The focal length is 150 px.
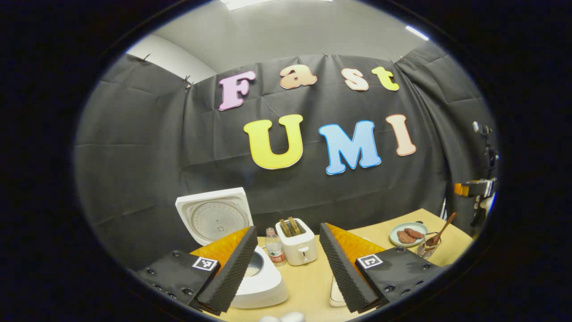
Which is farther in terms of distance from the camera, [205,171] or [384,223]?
[205,171]

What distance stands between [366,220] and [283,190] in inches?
24.20

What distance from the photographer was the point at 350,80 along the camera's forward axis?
30.74 inches

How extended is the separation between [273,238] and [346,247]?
0.49 m

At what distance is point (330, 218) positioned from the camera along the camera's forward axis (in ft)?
2.65

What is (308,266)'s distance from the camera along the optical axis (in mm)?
453

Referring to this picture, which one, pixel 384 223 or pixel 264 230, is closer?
pixel 384 223

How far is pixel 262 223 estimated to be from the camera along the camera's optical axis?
846 mm

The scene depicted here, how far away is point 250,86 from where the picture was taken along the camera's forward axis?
87.0 cm

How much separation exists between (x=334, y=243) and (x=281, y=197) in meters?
0.76

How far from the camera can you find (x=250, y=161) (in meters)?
0.84

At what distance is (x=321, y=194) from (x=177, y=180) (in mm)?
963

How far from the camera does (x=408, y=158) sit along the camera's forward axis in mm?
716

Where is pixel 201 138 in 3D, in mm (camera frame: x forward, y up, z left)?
(871, 193, 597)

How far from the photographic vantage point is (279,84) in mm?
846

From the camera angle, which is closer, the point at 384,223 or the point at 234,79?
the point at 384,223

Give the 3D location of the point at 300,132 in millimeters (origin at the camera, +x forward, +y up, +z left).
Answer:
(821, 199, -82)

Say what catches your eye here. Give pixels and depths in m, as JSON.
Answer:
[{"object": "lid-up white rice cooker", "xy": [218, 218], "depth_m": 0.430}]
